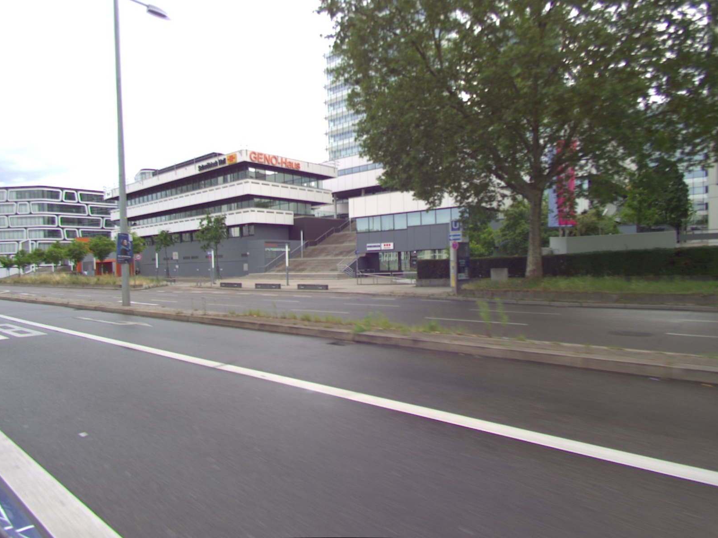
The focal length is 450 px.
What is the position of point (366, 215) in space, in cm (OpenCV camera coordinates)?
(87, -614, 5254)

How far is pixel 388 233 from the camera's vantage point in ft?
169

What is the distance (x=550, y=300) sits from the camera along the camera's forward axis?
18272 mm

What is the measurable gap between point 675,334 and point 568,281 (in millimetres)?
11687

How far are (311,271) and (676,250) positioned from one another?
40.8m

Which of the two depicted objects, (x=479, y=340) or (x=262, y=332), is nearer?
(x=479, y=340)

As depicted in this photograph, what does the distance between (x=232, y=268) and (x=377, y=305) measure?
173 ft

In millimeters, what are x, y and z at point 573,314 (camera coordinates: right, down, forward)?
(7086, 1447, 15122)

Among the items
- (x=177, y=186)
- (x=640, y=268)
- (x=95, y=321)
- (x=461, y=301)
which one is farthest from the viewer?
(x=177, y=186)

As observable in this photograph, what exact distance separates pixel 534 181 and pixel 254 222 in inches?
1852

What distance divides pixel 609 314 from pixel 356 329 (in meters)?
9.72

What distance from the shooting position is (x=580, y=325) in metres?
12.1

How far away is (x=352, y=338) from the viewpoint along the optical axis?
905 cm

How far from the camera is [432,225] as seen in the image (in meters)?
47.9

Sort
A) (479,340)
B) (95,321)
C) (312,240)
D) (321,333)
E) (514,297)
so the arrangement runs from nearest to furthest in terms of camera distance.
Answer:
(479,340), (321,333), (95,321), (514,297), (312,240)

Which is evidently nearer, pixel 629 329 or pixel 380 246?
pixel 629 329

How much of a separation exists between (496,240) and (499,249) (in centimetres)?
538

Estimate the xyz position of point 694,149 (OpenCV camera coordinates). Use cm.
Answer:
(1447, -503, 1986)

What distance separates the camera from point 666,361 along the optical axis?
20.0 ft

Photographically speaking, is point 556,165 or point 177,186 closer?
point 556,165

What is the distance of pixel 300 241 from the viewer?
61.8 m

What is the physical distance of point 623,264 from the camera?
23.0 meters

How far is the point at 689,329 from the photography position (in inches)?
426
